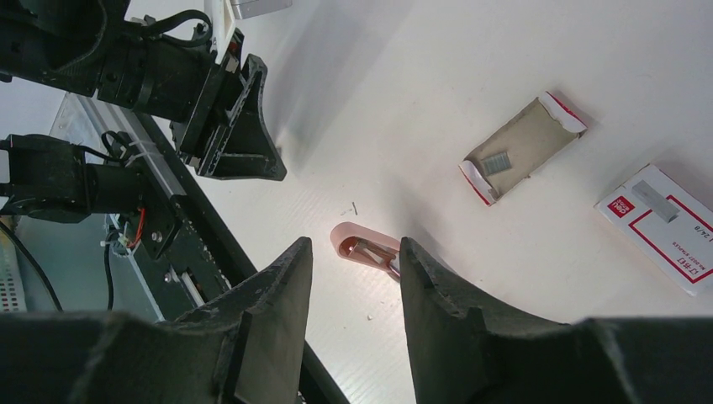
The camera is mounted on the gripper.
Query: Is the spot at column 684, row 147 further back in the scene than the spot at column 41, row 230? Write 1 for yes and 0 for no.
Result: 0
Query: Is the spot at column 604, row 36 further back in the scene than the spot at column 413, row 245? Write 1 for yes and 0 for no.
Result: 1
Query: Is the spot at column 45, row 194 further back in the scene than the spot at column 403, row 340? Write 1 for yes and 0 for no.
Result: 1
